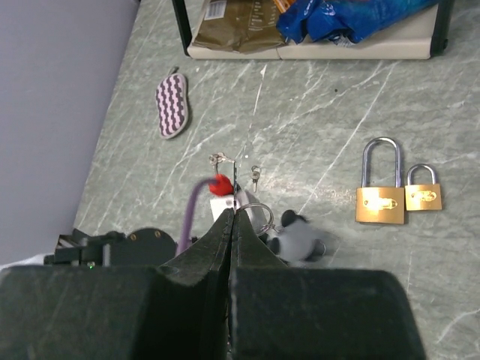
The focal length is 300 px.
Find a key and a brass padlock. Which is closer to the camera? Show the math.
Key: pixel (256, 170), depth ≈ 50.0 cm
Brass padlock: pixel (380, 205), depth ≈ 36.7 cm
Depths: 36.7 < 50.0
Answer: brass padlock
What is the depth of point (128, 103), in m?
0.77
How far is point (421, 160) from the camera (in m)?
0.36
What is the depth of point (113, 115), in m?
0.80
